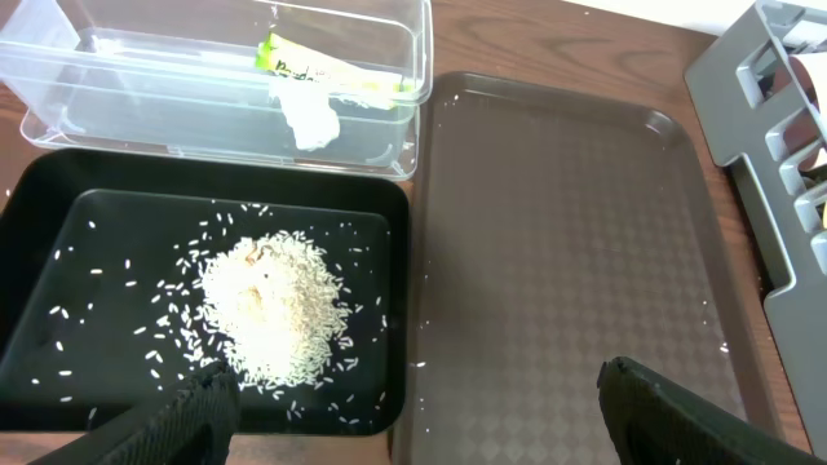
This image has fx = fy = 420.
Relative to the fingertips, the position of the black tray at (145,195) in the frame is higher.
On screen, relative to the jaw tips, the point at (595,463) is lower.
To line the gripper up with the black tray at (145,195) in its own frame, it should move 22 cm to the left and 5 cm down.
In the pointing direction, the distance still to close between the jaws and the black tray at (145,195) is 24 cm.
